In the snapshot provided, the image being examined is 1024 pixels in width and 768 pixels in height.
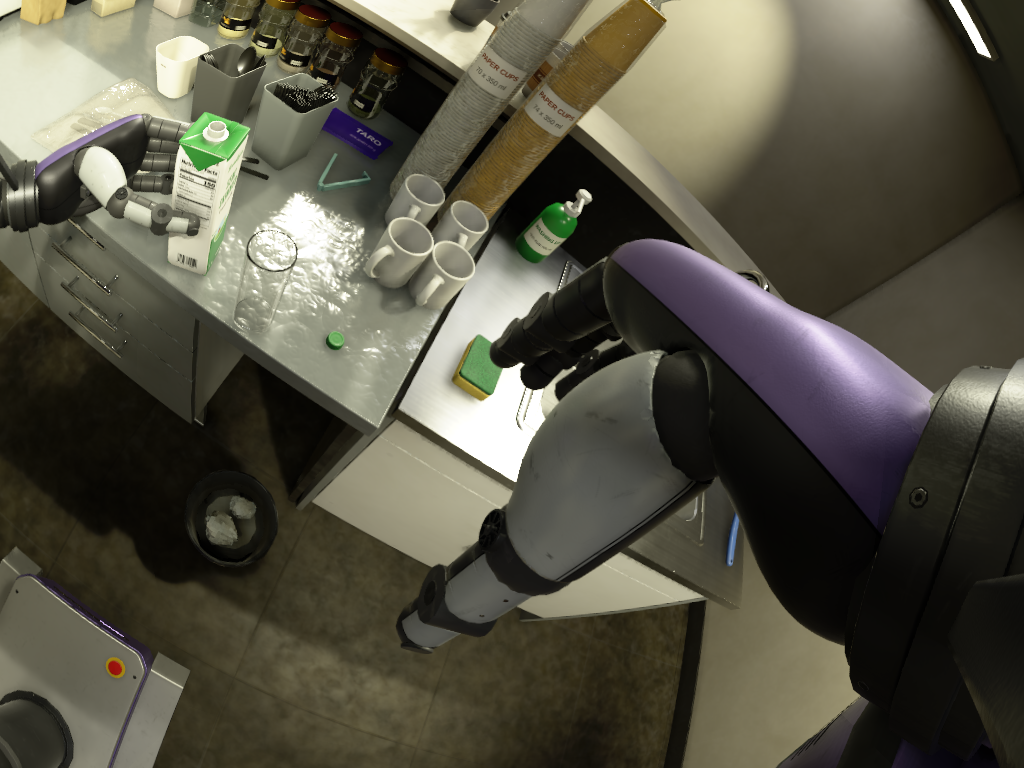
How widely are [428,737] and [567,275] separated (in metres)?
1.428

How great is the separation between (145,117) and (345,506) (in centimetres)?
99.6

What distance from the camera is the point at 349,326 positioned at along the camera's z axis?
27.17 inches

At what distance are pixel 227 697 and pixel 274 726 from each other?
0.155 metres

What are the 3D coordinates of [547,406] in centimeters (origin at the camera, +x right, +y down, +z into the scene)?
(8.2, 5.2, 110.1)

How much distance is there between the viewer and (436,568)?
20.9 centimetres

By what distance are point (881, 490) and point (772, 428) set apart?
1.13 inches

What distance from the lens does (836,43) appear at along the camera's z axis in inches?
53.89

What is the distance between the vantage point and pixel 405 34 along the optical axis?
69.9 centimetres

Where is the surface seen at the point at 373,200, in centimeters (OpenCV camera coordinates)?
(-26.2, -34.7, 83.1)

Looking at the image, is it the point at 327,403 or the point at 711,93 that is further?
the point at 711,93

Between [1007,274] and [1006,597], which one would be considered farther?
[1007,274]

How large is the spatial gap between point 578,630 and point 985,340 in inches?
88.48

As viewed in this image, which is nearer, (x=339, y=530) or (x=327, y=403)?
(x=327, y=403)

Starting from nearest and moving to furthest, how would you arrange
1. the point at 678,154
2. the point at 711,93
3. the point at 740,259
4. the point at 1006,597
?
the point at 1006,597 < the point at 740,259 < the point at 711,93 < the point at 678,154

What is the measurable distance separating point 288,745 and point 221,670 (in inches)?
11.28

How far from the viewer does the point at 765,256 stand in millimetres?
2290

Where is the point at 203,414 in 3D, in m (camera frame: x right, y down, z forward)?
(-0.890, 0.088, 1.179)

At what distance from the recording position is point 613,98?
1.927 meters

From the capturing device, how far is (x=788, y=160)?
186.8 cm

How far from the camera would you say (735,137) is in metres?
1.884

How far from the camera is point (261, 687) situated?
1.016m

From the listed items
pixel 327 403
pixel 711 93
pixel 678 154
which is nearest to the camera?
pixel 327 403
